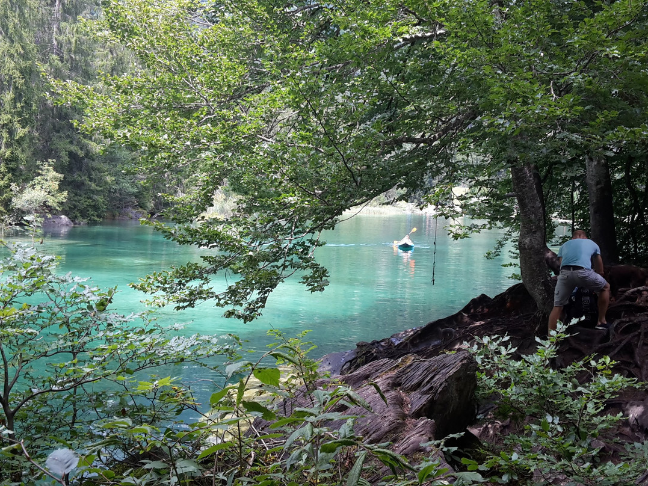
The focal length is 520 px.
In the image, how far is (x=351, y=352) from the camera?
10047 mm

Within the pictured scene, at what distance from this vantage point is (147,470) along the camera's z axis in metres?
2.56

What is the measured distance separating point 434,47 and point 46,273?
16.4 feet

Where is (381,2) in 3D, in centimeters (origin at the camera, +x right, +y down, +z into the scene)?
(65, -273, 593)

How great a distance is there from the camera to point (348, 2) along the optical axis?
637cm

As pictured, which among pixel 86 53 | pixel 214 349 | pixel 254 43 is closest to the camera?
pixel 214 349

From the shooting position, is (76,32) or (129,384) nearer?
(129,384)

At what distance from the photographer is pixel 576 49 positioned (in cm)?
485

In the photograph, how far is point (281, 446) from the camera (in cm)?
173

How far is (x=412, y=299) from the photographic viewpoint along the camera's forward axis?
16.9 metres

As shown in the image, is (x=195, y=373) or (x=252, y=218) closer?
(x=252, y=218)

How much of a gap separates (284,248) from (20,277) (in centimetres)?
343

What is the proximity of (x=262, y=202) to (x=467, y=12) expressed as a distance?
3118 millimetres

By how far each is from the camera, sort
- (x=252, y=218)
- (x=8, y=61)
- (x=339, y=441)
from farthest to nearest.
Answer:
(x=8, y=61), (x=252, y=218), (x=339, y=441)

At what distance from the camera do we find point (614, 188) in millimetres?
9698

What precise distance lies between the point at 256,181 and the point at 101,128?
16.1 feet

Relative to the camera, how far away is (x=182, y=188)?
39213mm

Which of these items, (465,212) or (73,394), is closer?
(73,394)

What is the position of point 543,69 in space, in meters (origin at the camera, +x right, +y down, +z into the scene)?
(2.14, -1.69, 5.09)

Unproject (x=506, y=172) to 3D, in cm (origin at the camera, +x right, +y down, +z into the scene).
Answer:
(290, -111, 831)

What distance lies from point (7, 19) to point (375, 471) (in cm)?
3967

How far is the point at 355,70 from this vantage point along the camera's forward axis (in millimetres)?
7942

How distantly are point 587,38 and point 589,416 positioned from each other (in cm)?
315
